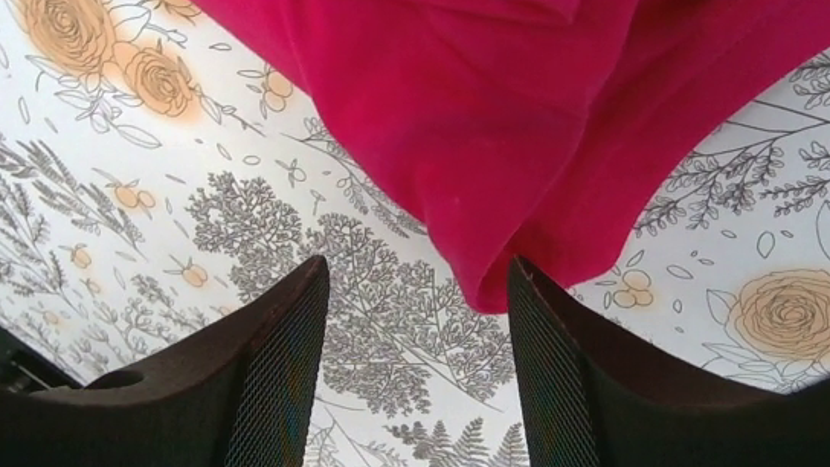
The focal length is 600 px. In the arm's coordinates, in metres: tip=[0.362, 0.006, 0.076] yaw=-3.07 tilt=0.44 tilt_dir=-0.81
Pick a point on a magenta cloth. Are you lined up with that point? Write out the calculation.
Magenta cloth: at (517, 9)
Going straight down, the gripper lands at: (446, 207)
Error right in the image ≈ 0.016 m
Error up in the image ≈ 0.057 m
Image right, in the arm's axes = (cos(yaw), sin(yaw)) = (cos(-3.07), sin(-3.07)) = (-0.997, -0.072)
Image up, in the arm's axes = (-sin(yaw), cos(yaw)) = (0.072, -0.997)
Move = error right × image right + error up × image up = 0.016 × (-0.997, -0.072) + 0.057 × (0.072, -0.997) = (-0.012, -0.058) m
Goal = tip + move = (0.362, 0.006) + (-0.012, -0.058) = (0.350, -0.052) m
Length of the move = √((-0.012)² + (-0.058)²) = 0.059 m
Lined up (within 0.02 m)? 0.059 ≥ 0.02, so no
